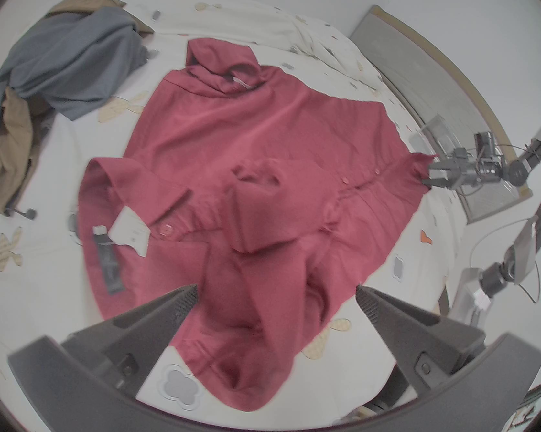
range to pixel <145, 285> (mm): 108
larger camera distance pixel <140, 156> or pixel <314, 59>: pixel <314, 59>
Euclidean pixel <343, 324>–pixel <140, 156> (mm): 302
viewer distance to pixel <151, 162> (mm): 150
